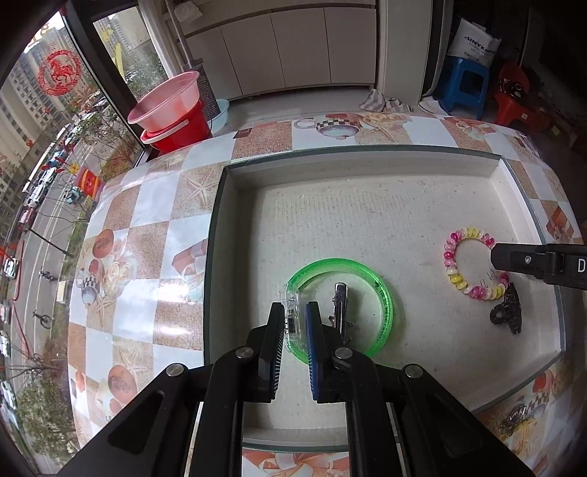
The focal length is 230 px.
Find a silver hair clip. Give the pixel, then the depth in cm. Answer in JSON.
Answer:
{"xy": [341, 304], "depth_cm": 14.2}

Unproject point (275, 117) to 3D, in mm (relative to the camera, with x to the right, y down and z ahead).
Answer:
(-120, -790, 1169)

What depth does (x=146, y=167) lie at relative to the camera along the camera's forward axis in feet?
0.834

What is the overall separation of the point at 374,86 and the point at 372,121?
53.71 inches

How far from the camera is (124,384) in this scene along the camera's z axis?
14.6 centimetres

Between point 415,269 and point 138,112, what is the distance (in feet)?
4.108

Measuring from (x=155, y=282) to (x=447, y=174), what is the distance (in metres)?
0.307

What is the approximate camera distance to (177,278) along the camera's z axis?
0.605 feet

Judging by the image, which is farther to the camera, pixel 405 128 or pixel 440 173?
pixel 405 128

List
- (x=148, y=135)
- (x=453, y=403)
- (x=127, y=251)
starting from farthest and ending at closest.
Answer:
(x=148, y=135) → (x=127, y=251) → (x=453, y=403)

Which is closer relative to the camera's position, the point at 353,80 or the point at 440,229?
the point at 440,229

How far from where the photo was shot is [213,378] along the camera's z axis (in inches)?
2.39

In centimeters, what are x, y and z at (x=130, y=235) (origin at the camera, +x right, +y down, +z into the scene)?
(-19.2, -1.9, 21.2)

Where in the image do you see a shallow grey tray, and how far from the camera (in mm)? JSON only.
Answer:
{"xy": [217, 228], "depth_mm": 161}

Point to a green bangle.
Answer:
(381, 293)

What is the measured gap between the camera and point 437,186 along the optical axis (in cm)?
18.1

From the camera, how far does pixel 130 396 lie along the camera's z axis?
0.140 meters

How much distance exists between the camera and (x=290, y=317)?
0.442ft

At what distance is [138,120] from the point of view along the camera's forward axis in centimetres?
64.7

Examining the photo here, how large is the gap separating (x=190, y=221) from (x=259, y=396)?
0.187 meters
